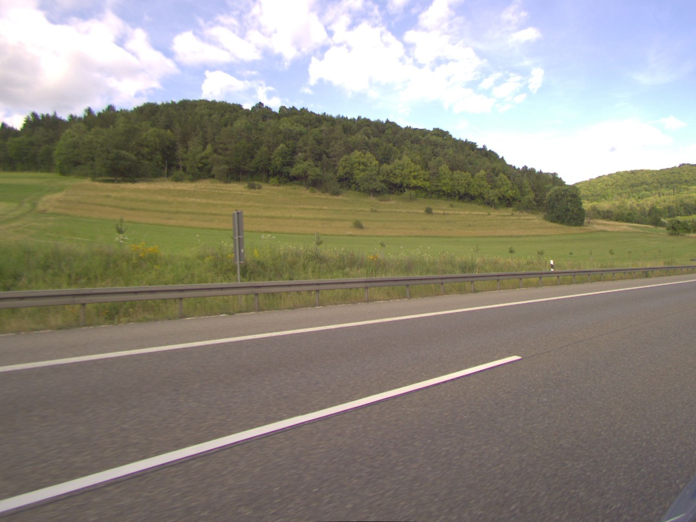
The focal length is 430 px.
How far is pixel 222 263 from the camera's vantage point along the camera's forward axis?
16.8 metres

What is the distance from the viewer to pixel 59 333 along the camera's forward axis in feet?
27.1

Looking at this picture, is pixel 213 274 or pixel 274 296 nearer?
pixel 274 296

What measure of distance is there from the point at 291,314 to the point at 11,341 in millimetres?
5352

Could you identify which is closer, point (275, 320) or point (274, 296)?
point (275, 320)

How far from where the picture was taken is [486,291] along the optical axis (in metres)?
18.2

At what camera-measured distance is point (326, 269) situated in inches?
764

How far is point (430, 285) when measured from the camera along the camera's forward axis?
18.2m

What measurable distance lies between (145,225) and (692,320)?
84.0 meters

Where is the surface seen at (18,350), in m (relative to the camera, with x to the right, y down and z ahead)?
(-4.99, 1.31, 6.82)

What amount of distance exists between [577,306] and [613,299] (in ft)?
10.3

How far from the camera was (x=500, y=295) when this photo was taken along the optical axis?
16.1 m

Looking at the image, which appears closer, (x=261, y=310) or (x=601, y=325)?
(x=601, y=325)

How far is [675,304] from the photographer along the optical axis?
1302 cm

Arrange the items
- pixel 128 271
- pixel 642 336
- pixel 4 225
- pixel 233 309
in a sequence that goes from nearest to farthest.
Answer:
pixel 642 336 < pixel 233 309 < pixel 128 271 < pixel 4 225

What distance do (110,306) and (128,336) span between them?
403 centimetres

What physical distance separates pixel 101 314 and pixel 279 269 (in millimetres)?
7910

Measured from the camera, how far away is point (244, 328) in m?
8.74

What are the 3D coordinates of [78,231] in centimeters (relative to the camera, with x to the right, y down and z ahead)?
(-3398, -358, 5628)

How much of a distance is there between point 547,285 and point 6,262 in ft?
70.6

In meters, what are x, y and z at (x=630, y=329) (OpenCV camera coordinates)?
(5.76, 1.35, 8.56)

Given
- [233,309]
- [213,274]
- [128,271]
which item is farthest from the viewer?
[213,274]

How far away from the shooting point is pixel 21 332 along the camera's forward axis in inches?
336
